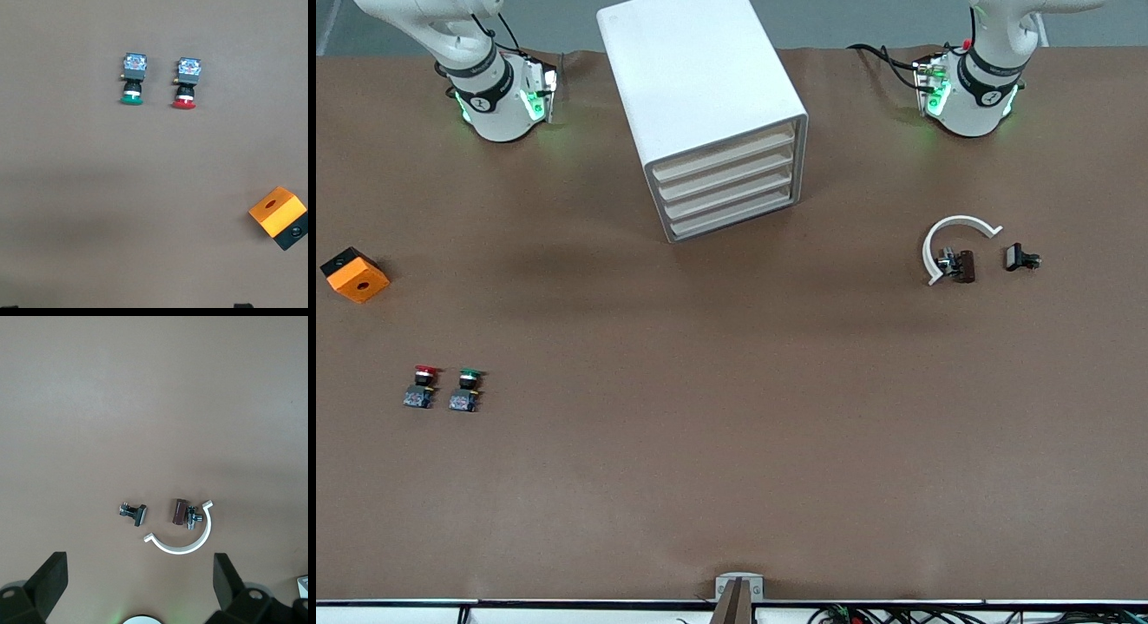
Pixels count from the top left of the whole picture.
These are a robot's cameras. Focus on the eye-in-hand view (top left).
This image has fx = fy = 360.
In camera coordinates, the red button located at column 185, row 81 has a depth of 58.9 cm.
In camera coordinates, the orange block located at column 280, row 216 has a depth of 57.3 cm.
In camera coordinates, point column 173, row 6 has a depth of 60.5 cm.
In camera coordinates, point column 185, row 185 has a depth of 64.3 cm.
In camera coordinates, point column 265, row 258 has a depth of 66.2 cm.
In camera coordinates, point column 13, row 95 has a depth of 62.1 cm.
